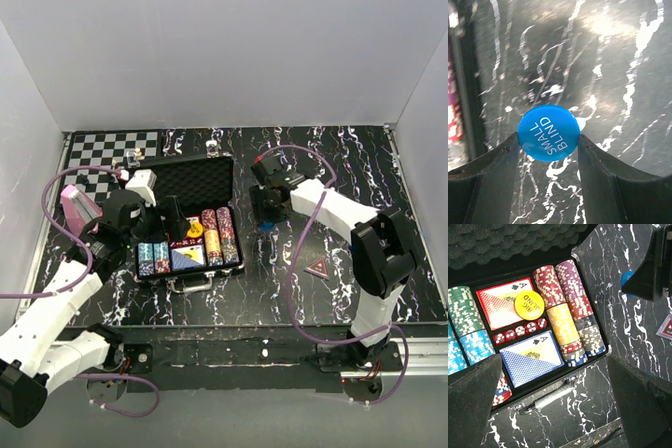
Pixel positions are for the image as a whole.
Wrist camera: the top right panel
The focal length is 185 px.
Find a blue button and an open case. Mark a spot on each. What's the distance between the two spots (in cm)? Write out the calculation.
Blue button: at (548, 132), depth ≈ 14.1 cm
Open case: at (463, 89), depth ≈ 16.1 cm
Difference in the image plane ≈ 8.3 cm
Depth difference = 16.1 − 14.1 = 2.0 cm
Distance = √(difference in the image plane² + depth difference²) = √(8.3² + 2.0²) = 8.5 cm
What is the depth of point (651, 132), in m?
0.209
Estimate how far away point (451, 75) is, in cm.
15.9
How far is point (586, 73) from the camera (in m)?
0.185
